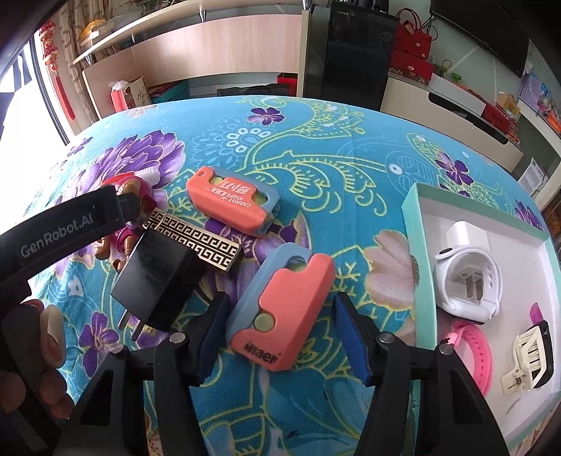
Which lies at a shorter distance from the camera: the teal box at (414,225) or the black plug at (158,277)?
the black plug
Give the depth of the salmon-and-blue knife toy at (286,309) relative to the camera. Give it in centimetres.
9.8 centimetres
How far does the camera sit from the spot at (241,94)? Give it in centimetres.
77.5 centimetres
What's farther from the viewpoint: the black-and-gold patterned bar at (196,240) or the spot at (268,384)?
the black-and-gold patterned bar at (196,240)
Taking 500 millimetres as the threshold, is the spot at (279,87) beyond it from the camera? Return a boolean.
true
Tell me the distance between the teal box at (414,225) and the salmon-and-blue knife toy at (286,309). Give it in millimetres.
108 millimetres
